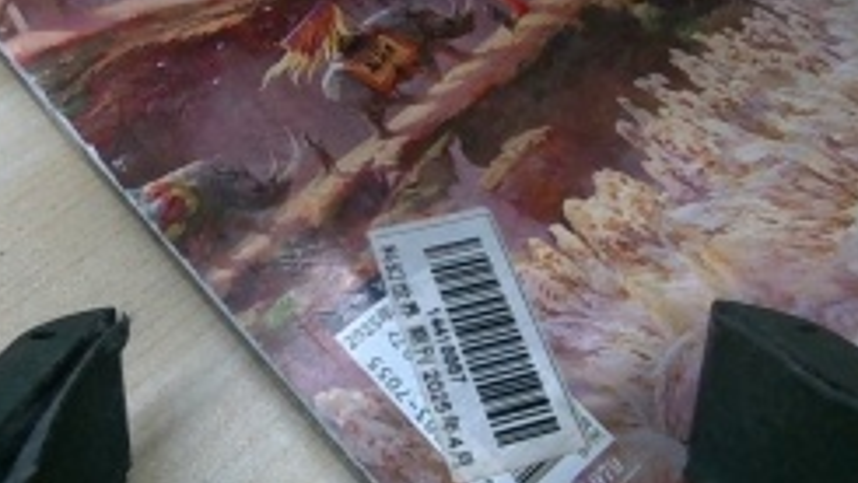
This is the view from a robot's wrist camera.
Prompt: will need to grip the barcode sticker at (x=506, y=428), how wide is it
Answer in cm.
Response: Best guess: 1.8cm.

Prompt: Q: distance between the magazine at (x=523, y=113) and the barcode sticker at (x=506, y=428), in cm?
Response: My estimate is 5.5cm.

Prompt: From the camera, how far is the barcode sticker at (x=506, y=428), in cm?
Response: Its depth is about 10.1cm.

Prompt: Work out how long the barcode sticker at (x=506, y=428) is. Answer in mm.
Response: It's 39mm long.

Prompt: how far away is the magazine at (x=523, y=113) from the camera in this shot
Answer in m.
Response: About 0.127m.

